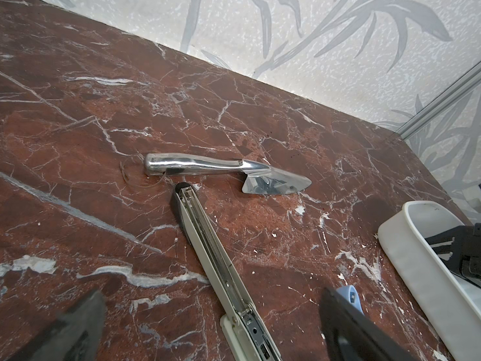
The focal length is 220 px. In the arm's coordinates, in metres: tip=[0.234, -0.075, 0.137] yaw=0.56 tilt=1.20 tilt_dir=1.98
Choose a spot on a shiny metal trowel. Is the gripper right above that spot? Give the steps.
Shiny metal trowel: pixel (269, 180)
Going straight down, the gripper lands at: (152, 340)
Gap right in the picture ≈ 0.144 m
Gap up in the picture ≈ 0.194 m
Picture right, in the arm's axes = (cos(yaw), sin(yaw)) = (cos(0.56), sin(0.56)) = (0.847, 0.531)
Picture up, in the arm's axes = (-sin(yaw), cos(yaw)) = (-0.531, 0.847)
Move = gap right × picture right + gap up × picture up = 0.144 × (0.847, 0.531) + 0.194 × (-0.531, 0.847) = (0.019, 0.241) m
Target = tip + move = (0.234, -0.075) + (0.019, 0.241) = (0.253, 0.166) m
Distance to move = √(0.019² + 0.241²) = 0.242 m
Lined up (within 0.02 m)? 0.242 ≥ 0.02, so no
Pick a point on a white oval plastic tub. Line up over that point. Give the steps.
White oval plastic tub: pixel (468, 344)
Going straight down, the gripper lands at: (152, 340)
Gap right in the picture ≈ 0.391 m
Gap up in the picture ≈ 0.005 m
Picture right, in the arm's axes = (cos(yaw), sin(yaw)) = (cos(0.56), sin(0.56)) = (0.847, 0.531)
Picture up, in the arm's axes = (-sin(yaw), cos(yaw)) = (-0.531, 0.847)
Move = gap right × picture right + gap up × picture up = 0.391 × (0.847, 0.531) + 0.005 × (-0.531, 0.847) = (0.329, 0.212) m
Target = tip + move = (0.234, -0.075) + (0.329, 0.212) = (0.563, 0.137) m
Distance to move = √(0.329² + 0.212²) = 0.391 m
Lined up before the move (within 0.02 m)? 0.391 ≥ 0.02, so no
